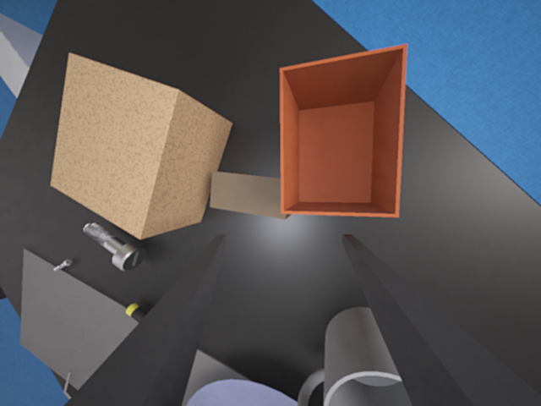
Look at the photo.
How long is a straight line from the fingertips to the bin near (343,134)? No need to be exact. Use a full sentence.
From the end effector fingertips to the bin near (343,134) it is 5 inches.
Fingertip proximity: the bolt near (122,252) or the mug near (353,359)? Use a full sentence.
Of the bolt near (122,252) and the mug near (353,359), the fingers are closer to the mug.
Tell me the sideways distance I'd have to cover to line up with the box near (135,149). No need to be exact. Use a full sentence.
To line the gripper up with the box near (135,149), it needs to move 5 inches left.
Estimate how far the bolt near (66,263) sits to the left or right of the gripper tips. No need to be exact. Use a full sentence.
Taken left-right from the claw, the bolt near (66,263) is located 14 inches left.
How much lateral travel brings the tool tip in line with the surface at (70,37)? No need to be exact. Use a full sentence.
Compared with the fingertips, the surface at (70,37) sits off to the side by 13 inches left.
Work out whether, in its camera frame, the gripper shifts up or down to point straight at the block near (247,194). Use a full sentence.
For the fingers to point right at the block near (247,194), the wrist-cam view says move up.
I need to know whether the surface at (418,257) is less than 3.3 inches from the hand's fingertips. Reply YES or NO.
NO
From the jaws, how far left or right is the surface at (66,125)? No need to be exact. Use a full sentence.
The TCP must translate sideways to align with the surface at (66,125), by 8 inches left.
